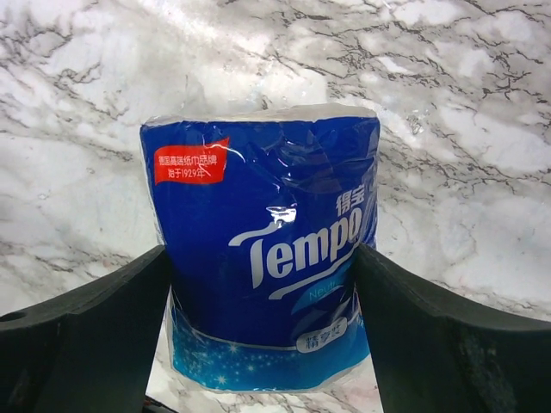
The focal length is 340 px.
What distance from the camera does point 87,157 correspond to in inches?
9.00

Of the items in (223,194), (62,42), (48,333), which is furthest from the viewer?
(62,42)

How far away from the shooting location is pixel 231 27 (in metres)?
0.200

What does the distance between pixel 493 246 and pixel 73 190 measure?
0.933 ft

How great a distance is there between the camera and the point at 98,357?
0.285 feet

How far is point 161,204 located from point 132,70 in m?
0.133

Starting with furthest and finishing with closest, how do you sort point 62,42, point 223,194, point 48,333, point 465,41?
point 62,42 > point 465,41 > point 223,194 > point 48,333

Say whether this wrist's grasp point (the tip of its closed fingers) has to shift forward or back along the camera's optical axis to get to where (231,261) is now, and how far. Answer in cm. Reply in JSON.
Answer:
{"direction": "back", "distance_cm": 2.9}

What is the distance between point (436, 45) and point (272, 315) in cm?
17.4

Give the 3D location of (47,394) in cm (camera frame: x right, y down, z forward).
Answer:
(-4.7, 3.8, 6.9)

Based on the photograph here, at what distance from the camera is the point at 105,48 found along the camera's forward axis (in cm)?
21.0

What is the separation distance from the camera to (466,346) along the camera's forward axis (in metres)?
0.063

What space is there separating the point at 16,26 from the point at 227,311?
0.231 meters

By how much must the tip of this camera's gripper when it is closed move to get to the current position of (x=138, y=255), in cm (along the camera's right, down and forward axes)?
(-9.4, 1.4, 9.3)

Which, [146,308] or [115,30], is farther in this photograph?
[115,30]

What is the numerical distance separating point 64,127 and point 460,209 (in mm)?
264

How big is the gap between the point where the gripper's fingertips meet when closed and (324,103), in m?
0.105

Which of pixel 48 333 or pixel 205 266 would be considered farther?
pixel 205 266

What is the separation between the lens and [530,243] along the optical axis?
210 millimetres

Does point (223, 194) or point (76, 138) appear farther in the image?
point (76, 138)

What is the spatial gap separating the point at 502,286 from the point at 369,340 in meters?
0.140

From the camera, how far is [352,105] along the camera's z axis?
20.2 cm

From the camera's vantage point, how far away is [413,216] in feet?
0.703

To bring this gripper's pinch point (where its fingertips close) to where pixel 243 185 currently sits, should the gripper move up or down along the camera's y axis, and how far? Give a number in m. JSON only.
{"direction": "up", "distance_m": 0.027}

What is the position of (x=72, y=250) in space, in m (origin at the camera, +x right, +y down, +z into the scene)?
(-0.151, 0.031, 0.247)

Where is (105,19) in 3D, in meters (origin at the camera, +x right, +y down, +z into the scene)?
(-0.106, -0.117, 0.206)

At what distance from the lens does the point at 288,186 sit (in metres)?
0.114
